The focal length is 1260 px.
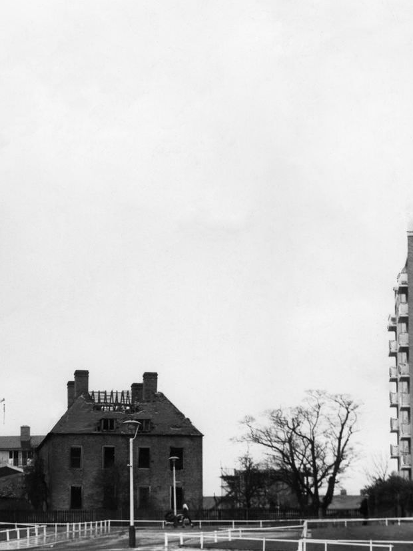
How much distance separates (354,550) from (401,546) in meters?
2.02

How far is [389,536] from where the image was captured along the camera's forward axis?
57646mm

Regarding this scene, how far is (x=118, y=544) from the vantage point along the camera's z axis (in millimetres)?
53661

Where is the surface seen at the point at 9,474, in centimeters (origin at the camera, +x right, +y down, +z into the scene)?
(-1081, 1094, 6905)

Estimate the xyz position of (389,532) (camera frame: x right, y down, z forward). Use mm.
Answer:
(8844, 12400, 60888)

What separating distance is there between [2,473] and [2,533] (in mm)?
6314

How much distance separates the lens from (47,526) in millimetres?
72157

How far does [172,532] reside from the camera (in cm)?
6557

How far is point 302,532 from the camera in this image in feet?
202

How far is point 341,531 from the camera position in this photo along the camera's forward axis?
62017 mm

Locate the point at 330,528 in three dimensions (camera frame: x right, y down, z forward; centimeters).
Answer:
(687, 1403, 6995)

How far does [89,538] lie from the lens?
58.7 metres

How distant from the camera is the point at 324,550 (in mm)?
47988

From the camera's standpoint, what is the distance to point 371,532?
199ft
